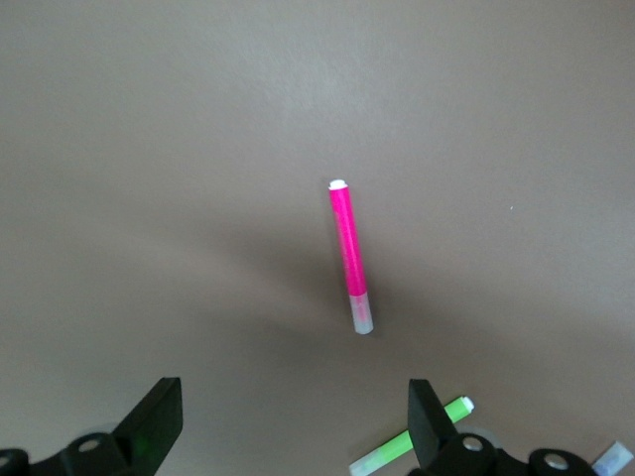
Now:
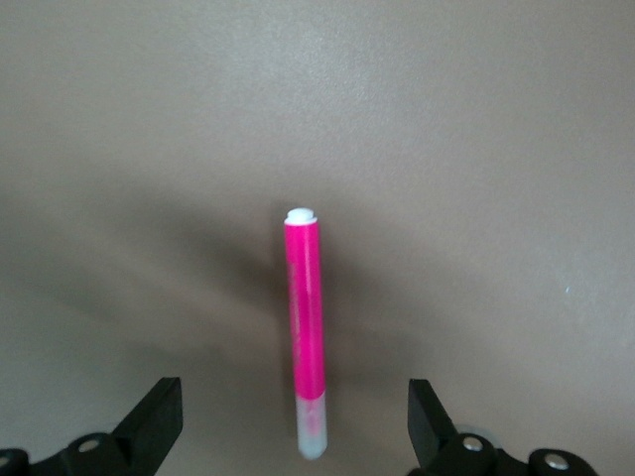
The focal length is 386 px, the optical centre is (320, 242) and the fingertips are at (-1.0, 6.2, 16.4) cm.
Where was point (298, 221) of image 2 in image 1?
[336, 188]
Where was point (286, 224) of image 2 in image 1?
[330, 191]
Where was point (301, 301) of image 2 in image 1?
[344, 234]
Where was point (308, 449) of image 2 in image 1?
[361, 330]
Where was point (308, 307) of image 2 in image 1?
[349, 237]
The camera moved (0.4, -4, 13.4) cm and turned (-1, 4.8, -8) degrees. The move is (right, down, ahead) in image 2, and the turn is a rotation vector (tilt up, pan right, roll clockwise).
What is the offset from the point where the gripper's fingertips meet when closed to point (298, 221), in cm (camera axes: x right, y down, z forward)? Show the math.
Match in image 1: (336, 188)
Lens distortion: small
With the camera's turn undone = (336, 188) rotated by (1, -4.8, 8) degrees = (312, 182)
Parallax in y = 182 − 221 = -39 px
Pixels from centre = 182 − 242 = -60 px
Depth = (focal length × move down − pixels from centre × move ahead) / parallax = (386 × (-4) − (-60) × 13.4) / (-39) = (-1544 − (-804)) / (-39) = -740 / (-39) = 19.0 cm
Right of the camera = (x − centre x) × depth / focal length = (298 − 320) × 19.0 / 386 = -1.1 cm
Down from the camera = (y − centre y) × depth / focal length = (221 − 242) × 19.0 / 386 = -1.0 cm
Offset = (right, down, depth) − fingertips = (-1.1, -1.0, 19.0) − (-1.0, 6.2, 16.4) = (-0.1, -7.2, 2.6) cm
If I closed now, would that point be between the fingertips? no
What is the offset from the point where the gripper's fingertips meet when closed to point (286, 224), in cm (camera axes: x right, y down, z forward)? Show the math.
Match in image 1: (330, 191)
Lens distortion: small
With the camera's turn undone = (330, 191) rotated by (1, -4.8, 8) degrees = (305, 184)
Parallax in y = 184 − 224 = -40 px
Pixels from centre = 184 − 242 = -58 px
Depth = (focal length × move down − pixels from centre × move ahead) / parallax = (386 × (-4) − (-58) × 13.4) / (-40) = (-1544 − (-777.2)) / (-40) = -766.8 / (-40) = 19.2 cm
Right of the camera = (x − centre x) × depth / focal length = (286 − 320) × 19.2 / 386 = -1.7 cm
Down from the camera = (y − centre y) × depth / focal length = (224 − 242) × 19.2 / 386 = -0.9 cm
Offset = (right, down, depth) − fingertips = (-1.7, -0.9, 19.2) − (-1.0, 6.2, 16.4) = (-0.7, -7.1, 2.8) cm
If I closed now, would that point be between the fingertips? no
